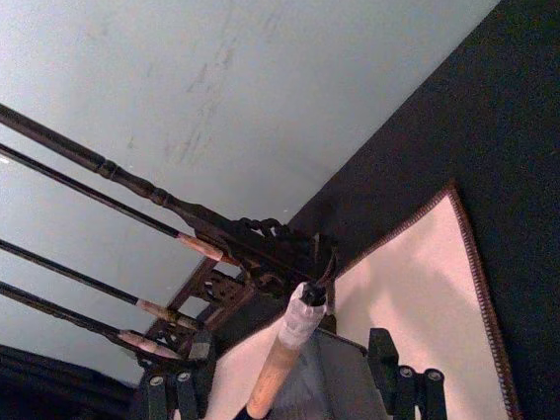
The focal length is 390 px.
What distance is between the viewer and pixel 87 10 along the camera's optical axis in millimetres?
357

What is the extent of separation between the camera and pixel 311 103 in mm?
399

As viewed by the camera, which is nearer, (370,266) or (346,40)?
(370,266)

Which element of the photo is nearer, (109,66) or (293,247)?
(293,247)

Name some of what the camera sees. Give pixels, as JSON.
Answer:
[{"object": "handle", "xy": [280, 353]}]

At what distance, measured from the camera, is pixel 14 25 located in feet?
1.23

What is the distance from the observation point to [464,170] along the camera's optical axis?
25.9 centimetres

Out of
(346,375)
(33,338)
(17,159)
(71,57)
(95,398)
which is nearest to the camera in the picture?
(346,375)

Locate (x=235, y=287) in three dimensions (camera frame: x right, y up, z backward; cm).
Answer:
(-4.1, -7.1, -35.3)

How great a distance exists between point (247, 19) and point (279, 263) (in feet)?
0.71

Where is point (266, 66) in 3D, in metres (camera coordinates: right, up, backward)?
(-0.013, 0.138, -0.377)

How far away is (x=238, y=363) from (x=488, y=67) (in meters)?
0.38

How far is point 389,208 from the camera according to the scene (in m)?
0.32

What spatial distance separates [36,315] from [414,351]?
859 mm

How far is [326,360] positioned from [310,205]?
26.9 cm

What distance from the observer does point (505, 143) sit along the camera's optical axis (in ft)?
0.78

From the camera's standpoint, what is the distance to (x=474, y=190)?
0.24 meters

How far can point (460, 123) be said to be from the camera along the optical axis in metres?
0.29
